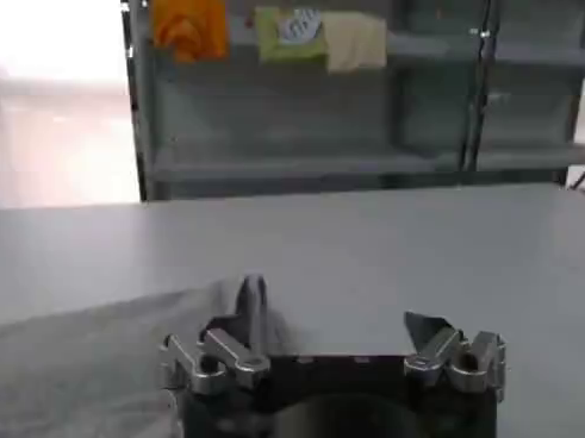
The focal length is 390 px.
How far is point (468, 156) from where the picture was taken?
1223mm

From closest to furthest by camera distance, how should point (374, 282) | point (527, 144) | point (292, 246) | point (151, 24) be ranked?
point (374, 282) → point (292, 246) → point (151, 24) → point (527, 144)

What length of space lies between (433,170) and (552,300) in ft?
3.478

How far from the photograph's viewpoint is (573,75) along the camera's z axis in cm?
174.2

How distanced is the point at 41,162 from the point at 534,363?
177.9 centimetres

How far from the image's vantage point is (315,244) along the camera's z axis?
1.512ft

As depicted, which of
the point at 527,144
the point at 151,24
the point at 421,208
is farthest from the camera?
the point at 527,144

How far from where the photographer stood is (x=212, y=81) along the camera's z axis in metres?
1.411

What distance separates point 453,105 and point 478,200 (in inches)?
28.45

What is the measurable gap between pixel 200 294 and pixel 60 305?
0.115m

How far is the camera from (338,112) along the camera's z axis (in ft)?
5.135

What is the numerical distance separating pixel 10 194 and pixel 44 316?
159.0 cm

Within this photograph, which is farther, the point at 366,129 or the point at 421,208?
the point at 366,129

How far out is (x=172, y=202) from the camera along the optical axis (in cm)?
60.4

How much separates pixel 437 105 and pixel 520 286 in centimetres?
112.1

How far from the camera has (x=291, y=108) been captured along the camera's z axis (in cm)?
151.2

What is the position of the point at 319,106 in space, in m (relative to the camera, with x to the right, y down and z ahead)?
(0.108, -0.439, 1.539)

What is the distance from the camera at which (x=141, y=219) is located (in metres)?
0.530

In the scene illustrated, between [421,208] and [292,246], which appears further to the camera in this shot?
[421,208]

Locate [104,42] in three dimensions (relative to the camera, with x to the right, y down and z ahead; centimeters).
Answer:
(-70.0, -65.9, 148.2)

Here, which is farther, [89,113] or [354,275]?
[89,113]

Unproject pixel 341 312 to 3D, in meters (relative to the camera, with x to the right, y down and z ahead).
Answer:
(0.041, 0.078, 0.326)

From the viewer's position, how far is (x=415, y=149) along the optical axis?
1.473 metres
